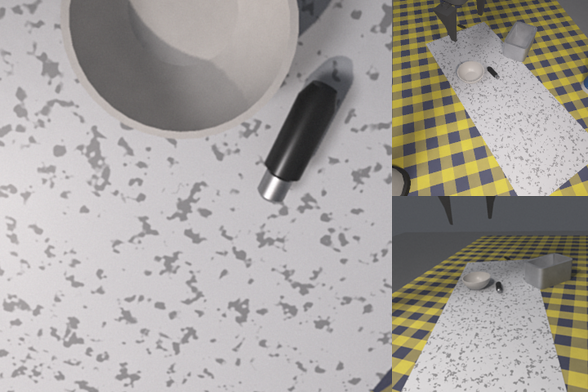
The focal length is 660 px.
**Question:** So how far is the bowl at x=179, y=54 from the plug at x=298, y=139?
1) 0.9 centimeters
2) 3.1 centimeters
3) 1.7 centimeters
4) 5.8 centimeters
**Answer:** 4

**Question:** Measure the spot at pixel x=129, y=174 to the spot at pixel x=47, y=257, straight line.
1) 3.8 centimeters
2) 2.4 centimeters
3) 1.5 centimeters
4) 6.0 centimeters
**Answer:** 4

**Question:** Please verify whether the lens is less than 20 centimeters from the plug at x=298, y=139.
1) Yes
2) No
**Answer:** 2

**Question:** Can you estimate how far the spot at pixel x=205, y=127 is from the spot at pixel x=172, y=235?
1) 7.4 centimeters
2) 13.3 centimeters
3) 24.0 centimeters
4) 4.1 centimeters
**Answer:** 1

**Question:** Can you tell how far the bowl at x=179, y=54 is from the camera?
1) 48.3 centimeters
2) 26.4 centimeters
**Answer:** 2

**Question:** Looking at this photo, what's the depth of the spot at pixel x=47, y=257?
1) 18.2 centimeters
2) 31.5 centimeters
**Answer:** 2

